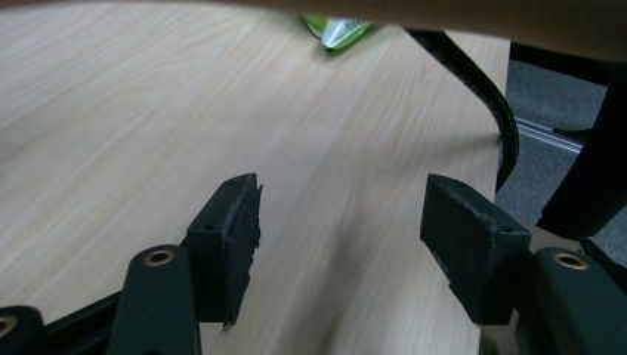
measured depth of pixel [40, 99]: 8 in.
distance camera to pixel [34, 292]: 6 in.
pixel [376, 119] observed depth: 9 in.
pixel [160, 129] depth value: 8 in.
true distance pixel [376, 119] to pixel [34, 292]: 8 in.
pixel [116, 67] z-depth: 9 in.
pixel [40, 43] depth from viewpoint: 10 in.
